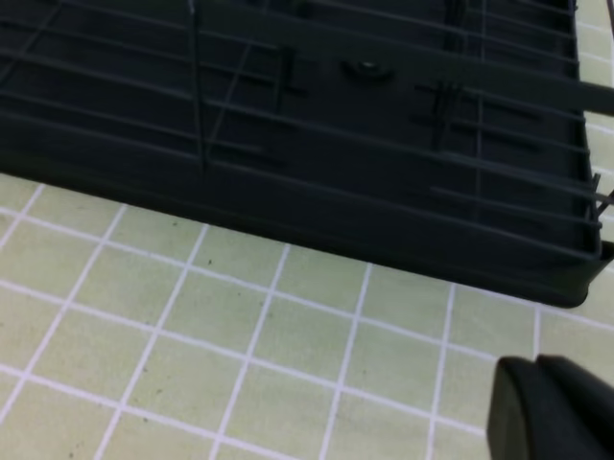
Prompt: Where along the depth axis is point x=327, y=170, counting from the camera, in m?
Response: About 0.353 metres

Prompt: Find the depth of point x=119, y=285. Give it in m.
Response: About 0.316 metres

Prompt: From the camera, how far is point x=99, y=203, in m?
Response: About 0.342 metres

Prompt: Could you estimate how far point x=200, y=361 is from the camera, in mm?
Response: About 299 millimetres

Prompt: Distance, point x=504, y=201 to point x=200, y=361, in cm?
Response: About 19.3 centimetres

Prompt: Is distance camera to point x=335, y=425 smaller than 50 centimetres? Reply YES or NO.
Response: YES

